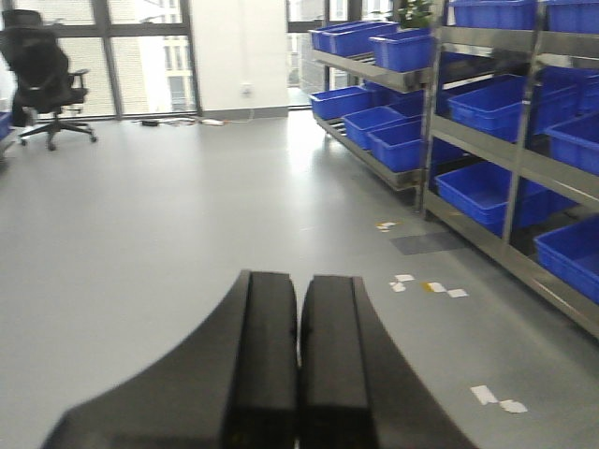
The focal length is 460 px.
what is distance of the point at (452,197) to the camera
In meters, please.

That's 2.13 metres.

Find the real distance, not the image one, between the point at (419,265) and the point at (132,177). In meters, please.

~2.04 metres

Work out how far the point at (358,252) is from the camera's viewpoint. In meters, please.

About 2.13 metres from the camera.

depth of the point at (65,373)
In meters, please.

It's 1.45 metres away.

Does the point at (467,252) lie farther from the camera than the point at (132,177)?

No

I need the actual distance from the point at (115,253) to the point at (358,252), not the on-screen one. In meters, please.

Around 1.12 metres, point to point.

